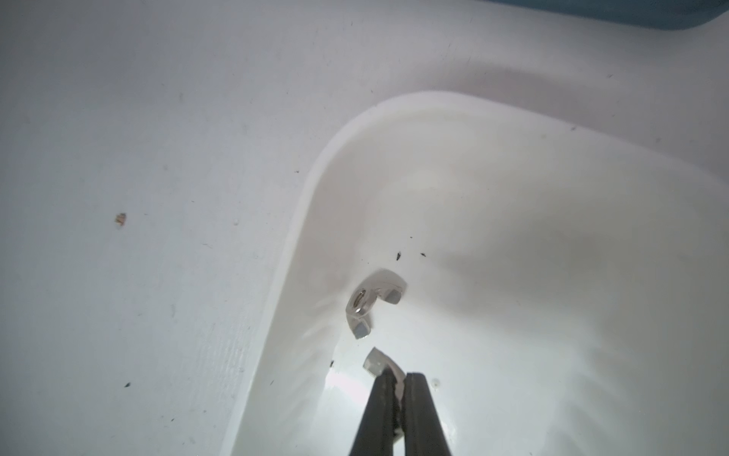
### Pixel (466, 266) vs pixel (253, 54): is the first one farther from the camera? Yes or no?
no

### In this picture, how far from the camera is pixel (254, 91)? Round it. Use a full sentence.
The photo places pixel (254, 91) at a depth of 17 cm.

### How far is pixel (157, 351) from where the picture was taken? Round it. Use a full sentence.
Pixel (157, 351) lies at roughly 18 cm from the camera.

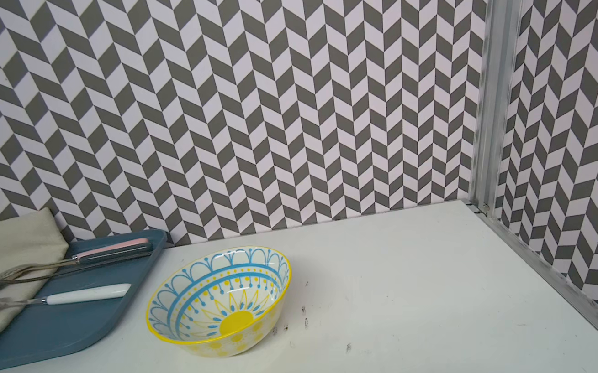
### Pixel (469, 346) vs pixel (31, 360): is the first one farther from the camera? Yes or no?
no

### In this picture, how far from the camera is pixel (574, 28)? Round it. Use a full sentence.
The photo places pixel (574, 28) at a depth of 32 cm.

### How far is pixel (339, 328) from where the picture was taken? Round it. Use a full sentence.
Pixel (339, 328) lies at roughly 28 cm from the camera.

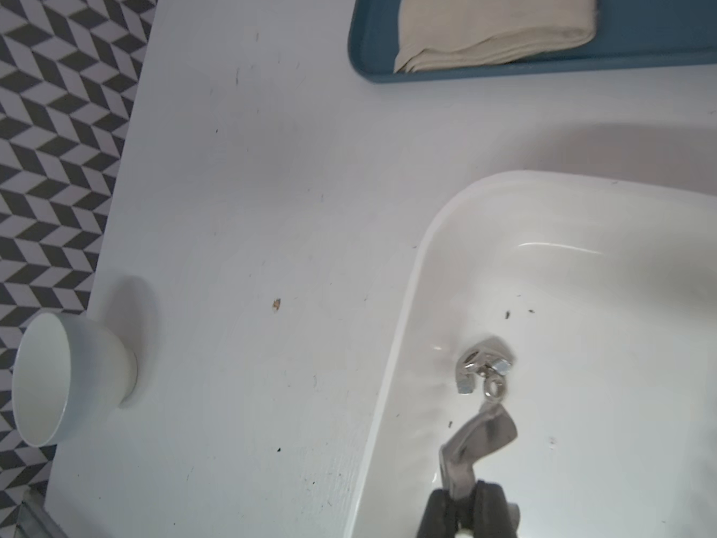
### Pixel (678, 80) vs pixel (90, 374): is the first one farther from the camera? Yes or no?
no

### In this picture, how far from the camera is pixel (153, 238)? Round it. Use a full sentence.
The photo places pixel (153, 238) at a depth of 43 cm.

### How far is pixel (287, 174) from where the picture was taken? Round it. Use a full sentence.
Pixel (287, 174) lies at roughly 33 cm from the camera.

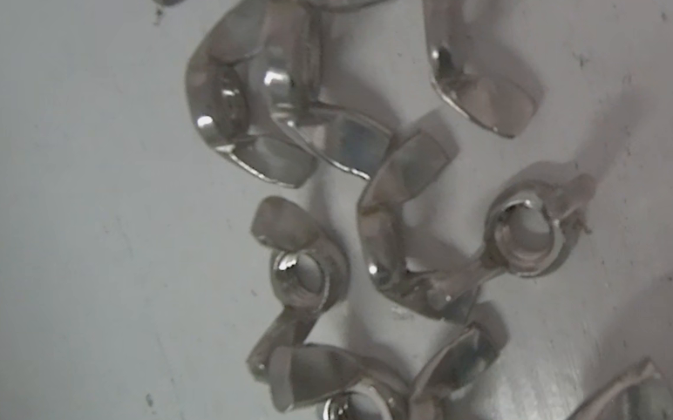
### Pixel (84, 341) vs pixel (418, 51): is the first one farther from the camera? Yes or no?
yes

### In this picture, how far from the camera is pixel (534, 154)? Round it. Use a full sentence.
The photo places pixel (534, 154) at a depth of 10 cm.

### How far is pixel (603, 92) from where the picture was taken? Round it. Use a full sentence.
Pixel (603, 92) lies at roughly 9 cm from the camera.

